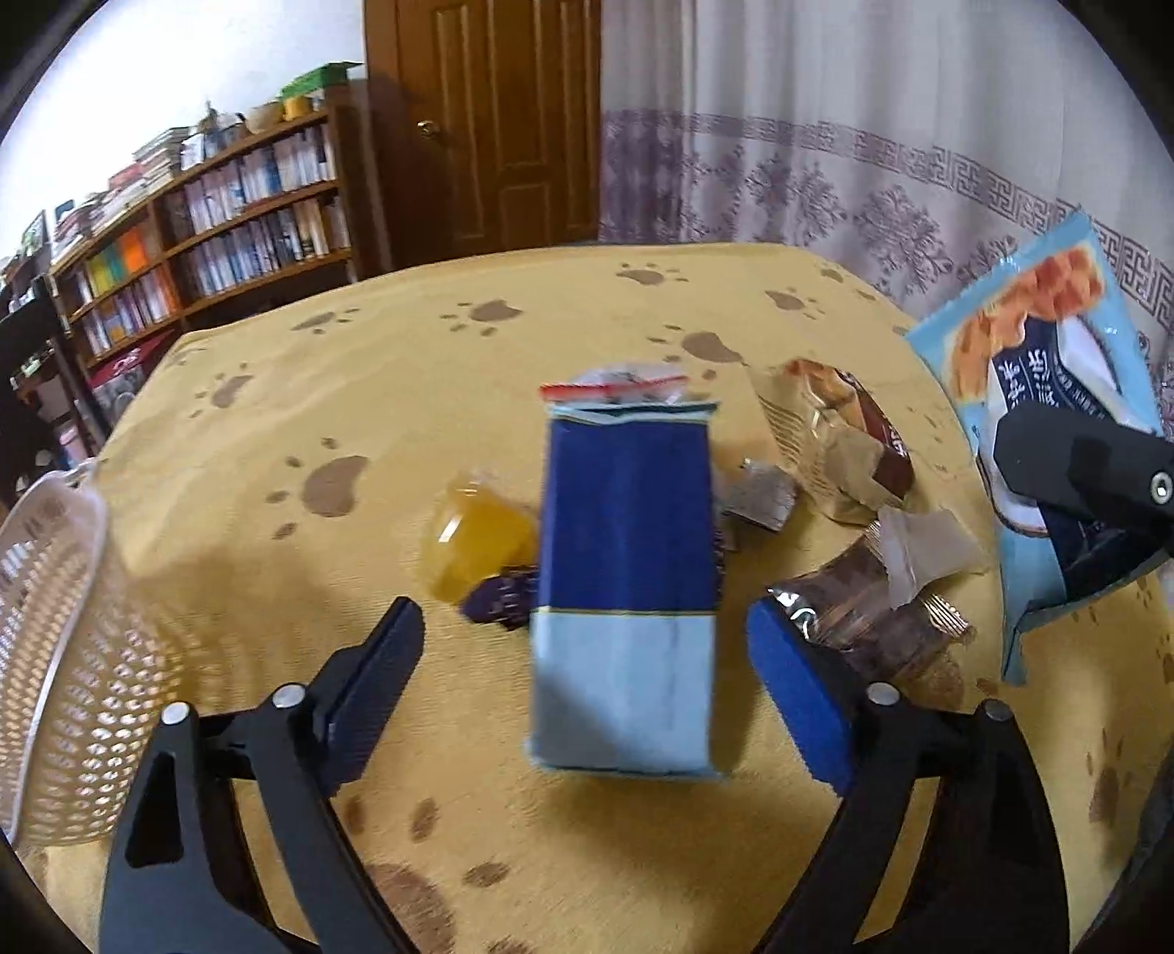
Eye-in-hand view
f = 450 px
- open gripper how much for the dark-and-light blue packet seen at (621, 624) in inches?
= 2.0
